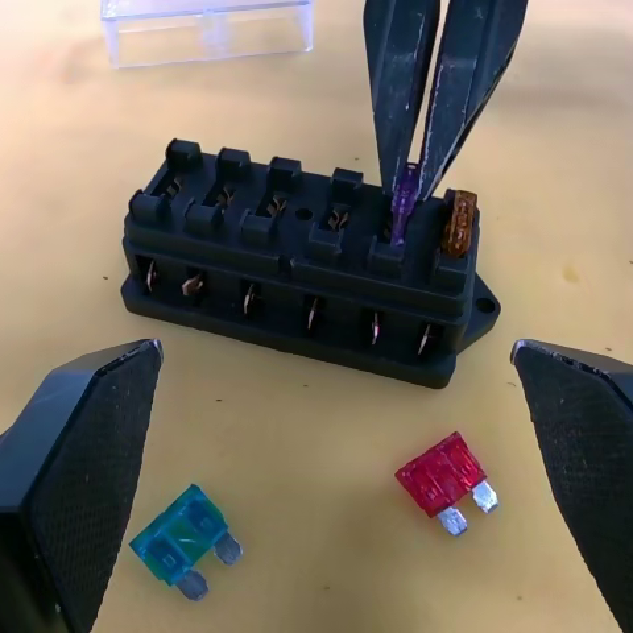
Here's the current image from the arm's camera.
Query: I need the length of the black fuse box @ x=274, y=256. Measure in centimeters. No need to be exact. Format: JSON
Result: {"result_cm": 11}
